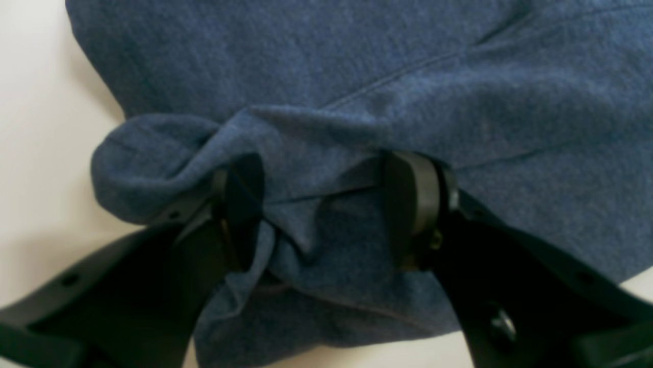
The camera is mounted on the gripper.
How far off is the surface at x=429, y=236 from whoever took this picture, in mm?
approx. 82 millimetres
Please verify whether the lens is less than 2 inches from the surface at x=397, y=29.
no
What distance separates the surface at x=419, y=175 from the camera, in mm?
approx. 81 millimetres
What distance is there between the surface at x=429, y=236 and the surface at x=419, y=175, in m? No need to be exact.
approx. 0.02 metres
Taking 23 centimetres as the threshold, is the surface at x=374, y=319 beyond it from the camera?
no
